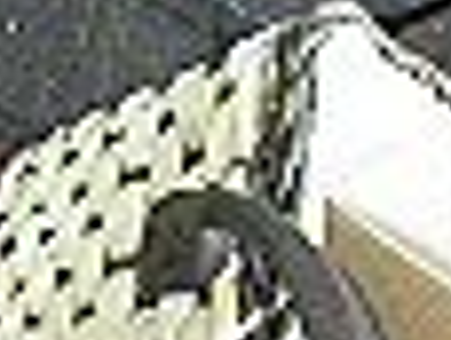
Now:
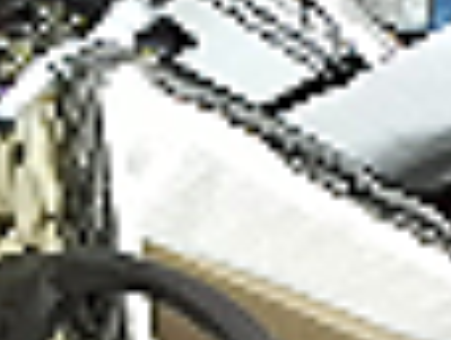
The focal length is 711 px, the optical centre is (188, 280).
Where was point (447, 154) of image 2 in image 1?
out of view
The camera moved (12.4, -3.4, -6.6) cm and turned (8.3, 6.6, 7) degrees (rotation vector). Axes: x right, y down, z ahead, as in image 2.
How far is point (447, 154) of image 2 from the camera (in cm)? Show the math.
Match in image 1: out of view, so can't triangulate
Estimated depth ~ 191.6 cm
